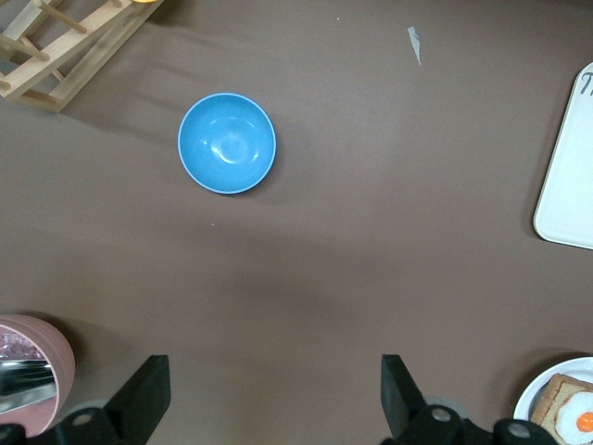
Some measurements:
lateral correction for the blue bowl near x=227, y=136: Left
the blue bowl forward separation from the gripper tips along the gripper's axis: 37.1 cm
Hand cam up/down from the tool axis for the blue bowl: Up
